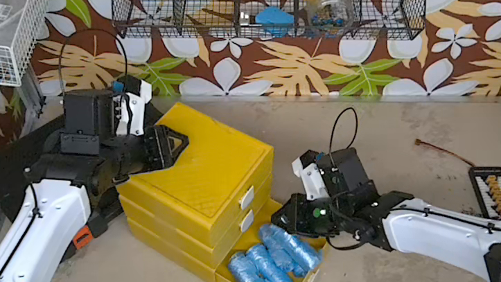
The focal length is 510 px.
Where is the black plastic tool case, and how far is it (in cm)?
(104, 181), 64.1 cm
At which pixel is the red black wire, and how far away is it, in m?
(418, 141), 1.154 m
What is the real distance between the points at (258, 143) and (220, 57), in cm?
38.7
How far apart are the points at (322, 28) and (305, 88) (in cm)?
31.0
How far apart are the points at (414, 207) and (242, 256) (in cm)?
36.2
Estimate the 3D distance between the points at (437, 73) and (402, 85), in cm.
8.4
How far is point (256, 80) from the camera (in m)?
1.24
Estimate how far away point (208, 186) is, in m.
0.81
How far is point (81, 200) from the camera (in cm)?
57.6
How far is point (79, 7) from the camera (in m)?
1.07
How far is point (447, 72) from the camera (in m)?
1.22
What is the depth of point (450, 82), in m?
1.24
